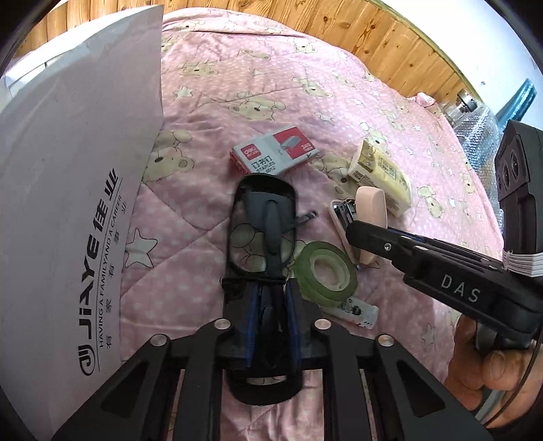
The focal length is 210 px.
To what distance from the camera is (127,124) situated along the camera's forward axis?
9.1 cm

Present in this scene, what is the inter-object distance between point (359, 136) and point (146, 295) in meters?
0.292

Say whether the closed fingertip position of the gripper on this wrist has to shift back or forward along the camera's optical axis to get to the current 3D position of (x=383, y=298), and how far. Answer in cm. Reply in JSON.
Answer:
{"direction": "forward", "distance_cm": 2.5}

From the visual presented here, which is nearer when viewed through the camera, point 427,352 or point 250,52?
point 427,352

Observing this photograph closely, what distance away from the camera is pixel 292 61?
289 mm

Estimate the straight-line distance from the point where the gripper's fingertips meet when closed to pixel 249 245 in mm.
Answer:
31

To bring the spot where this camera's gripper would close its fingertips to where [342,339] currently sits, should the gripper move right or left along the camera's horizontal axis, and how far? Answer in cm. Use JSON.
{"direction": "right", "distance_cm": 2.7}

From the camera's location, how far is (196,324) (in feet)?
0.370

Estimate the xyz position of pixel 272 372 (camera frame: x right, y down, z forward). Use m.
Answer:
(0.001, 0.072, 0.088)

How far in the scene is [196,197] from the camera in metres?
0.145

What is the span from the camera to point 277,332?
102 mm

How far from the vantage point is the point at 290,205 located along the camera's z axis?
14.1 centimetres

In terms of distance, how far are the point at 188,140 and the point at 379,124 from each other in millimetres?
296

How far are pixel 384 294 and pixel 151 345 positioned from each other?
173 millimetres

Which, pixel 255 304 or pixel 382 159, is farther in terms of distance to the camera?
pixel 382 159

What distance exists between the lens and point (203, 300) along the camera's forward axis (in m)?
0.121

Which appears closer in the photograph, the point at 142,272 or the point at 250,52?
the point at 142,272

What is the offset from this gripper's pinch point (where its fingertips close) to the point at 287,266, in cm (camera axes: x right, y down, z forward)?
(1.1, -1.1, 0.3)

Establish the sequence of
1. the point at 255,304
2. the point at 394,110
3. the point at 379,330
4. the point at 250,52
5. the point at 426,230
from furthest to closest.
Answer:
the point at 394,110 → the point at 250,52 → the point at 426,230 → the point at 379,330 → the point at 255,304

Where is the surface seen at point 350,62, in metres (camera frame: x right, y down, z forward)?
(0.177, -0.377, 0.332)

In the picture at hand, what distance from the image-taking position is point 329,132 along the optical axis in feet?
0.732

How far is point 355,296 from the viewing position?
14.9cm

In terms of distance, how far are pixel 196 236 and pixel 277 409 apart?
13.2 cm

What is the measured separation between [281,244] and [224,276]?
43 millimetres

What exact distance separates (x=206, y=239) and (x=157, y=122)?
0.384ft

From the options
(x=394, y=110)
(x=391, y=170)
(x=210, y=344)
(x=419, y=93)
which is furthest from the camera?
(x=419, y=93)

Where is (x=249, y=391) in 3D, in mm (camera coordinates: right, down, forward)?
(-11, 81, 81)
